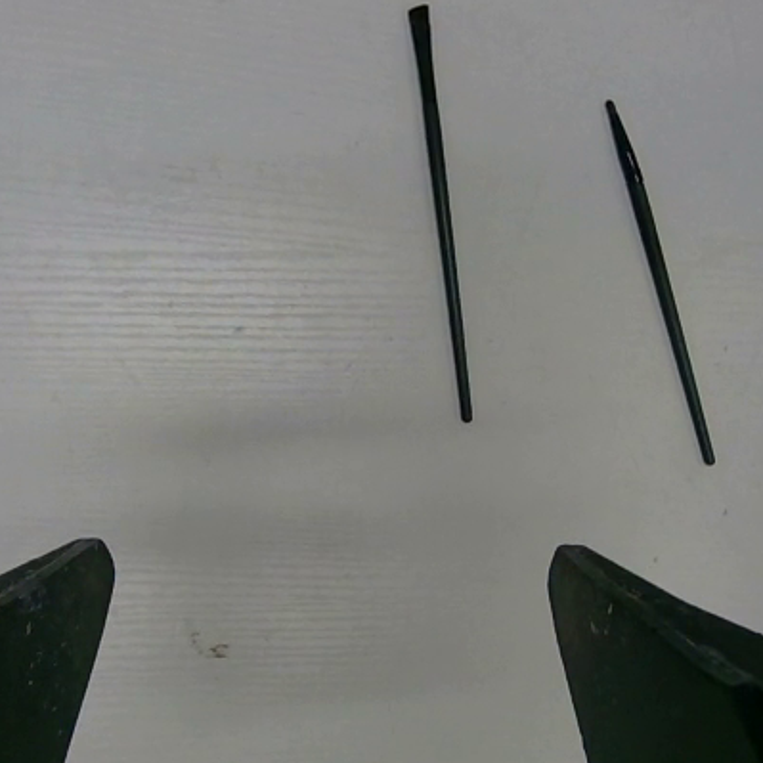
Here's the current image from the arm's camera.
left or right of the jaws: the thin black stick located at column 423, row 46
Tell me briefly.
Going by the photo, right.

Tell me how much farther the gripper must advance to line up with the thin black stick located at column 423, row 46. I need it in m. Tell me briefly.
About 0.228m, forward only.

